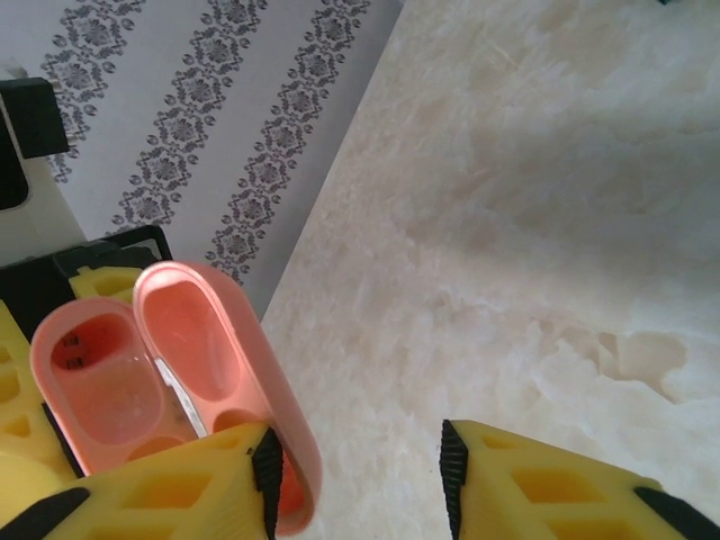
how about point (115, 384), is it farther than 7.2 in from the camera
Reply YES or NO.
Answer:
NO
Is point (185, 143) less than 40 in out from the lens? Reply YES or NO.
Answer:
YES
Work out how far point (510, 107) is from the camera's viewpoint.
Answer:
From where the picture was taken, point (510, 107) is about 13.6 in away.
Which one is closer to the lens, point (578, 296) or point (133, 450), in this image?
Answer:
Between point (578, 296) and point (133, 450), the one more in the foreground is point (133, 450).
